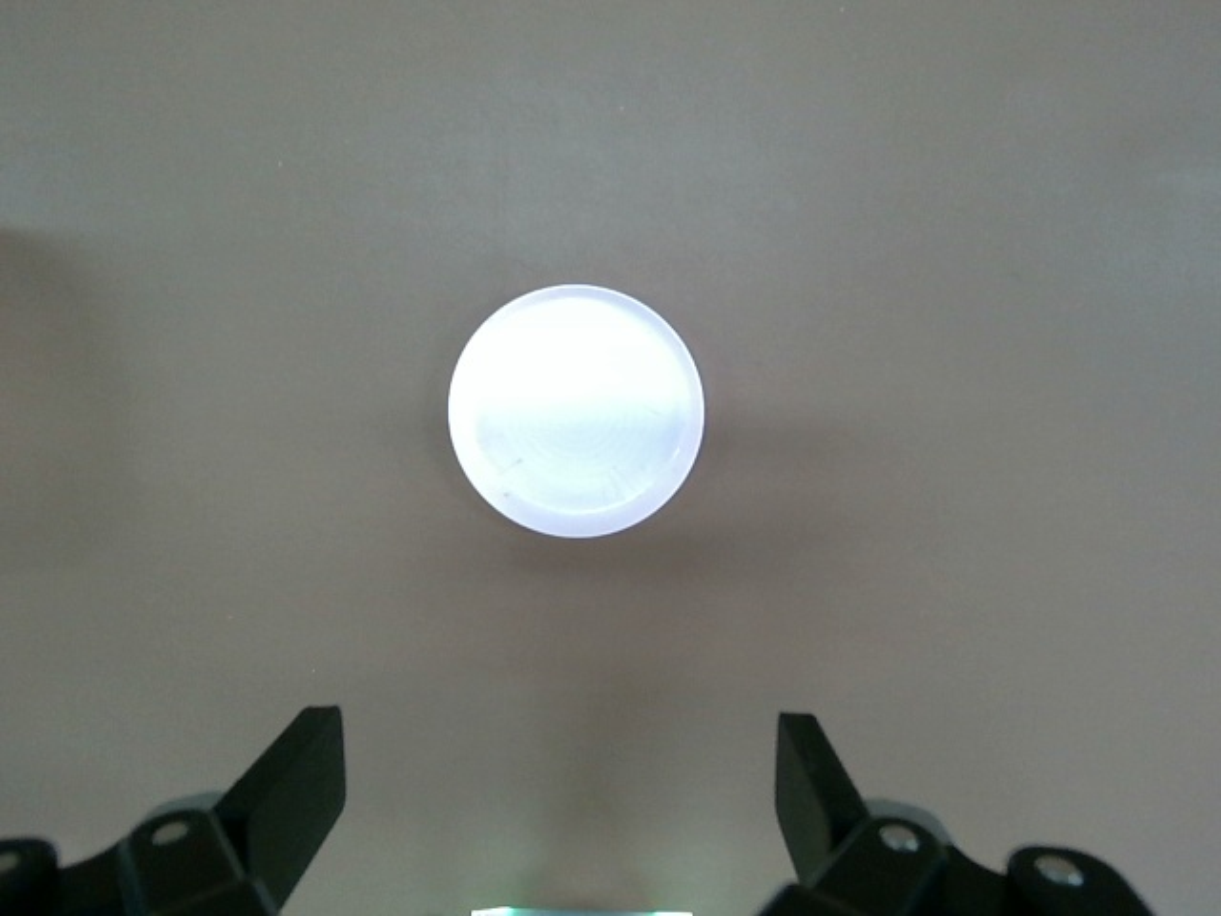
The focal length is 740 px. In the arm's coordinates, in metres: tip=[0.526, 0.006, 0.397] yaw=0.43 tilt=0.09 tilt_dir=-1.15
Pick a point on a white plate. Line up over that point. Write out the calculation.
White plate: pixel (575, 411)
Going straight down, the gripper lands at: (596, 434)
Gap right in the image ~ -0.015 m
Gap up in the image ~ 0.018 m
Image right, in the arm's axes = (cos(yaw), sin(yaw)) = (cos(0.43), sin(0.43)) = (0.909, 0.417)
Image up, in the arm's axes = (-sin(yaw), cos(yaw)) = (-0.417, 0.909)
Move = gap right * image right + gap up * image up = -0.015 * (0.909, 0.417) + 0.018 * (-0.417, 0.909) = (-0.021, 0.010) m
Target = tip + move = (0.526, 0.006) + (-0.021, 0.010) = (0.505, 0.016) m
Distance to move = sqrt((-0.021)**2 + 0.010**2) = 0.023 m
Already lined up (within 0.02 m)? 0.023 >= 0.02, so no
